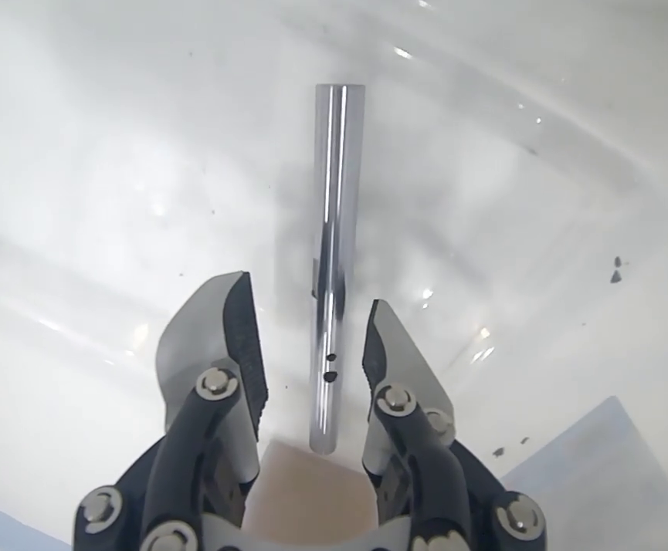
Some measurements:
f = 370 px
dist the shiny metal tube at <334, 208> to pixel <462, 223>?
4.2cm.
What distance is the shiny metal tube at <334, 208> from the camera at?
12.5cm.
In this photo, does pixel <320, 72> lie less than 5cm from the point the shot was taken from? Yes or no?
No.
Tell me the distance from the viewpoint to pixel <462, 223>.
13.0cm.
Please compare pixel <615, 296> and pixel <266, 106> and say which is nearer to the camera.
Pixel <266, 106>.
